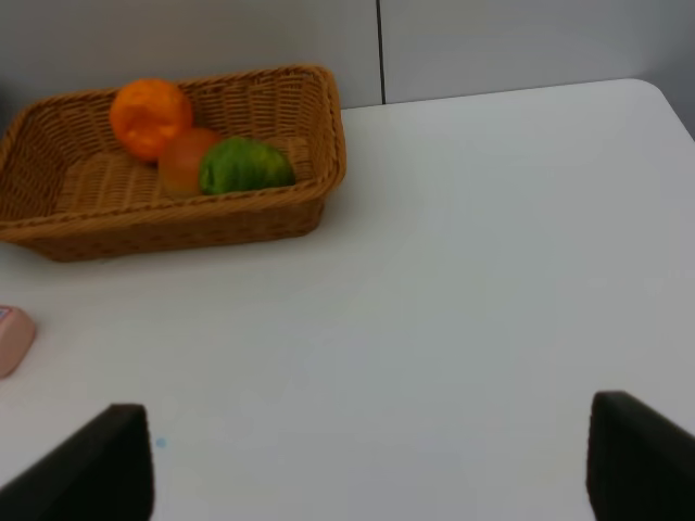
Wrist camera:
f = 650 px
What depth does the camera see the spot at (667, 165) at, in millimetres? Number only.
575
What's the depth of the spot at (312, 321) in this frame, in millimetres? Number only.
493
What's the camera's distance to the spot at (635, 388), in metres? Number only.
0.427
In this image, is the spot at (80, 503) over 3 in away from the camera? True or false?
true
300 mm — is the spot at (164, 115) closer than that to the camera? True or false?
false
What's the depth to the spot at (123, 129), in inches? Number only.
23.0
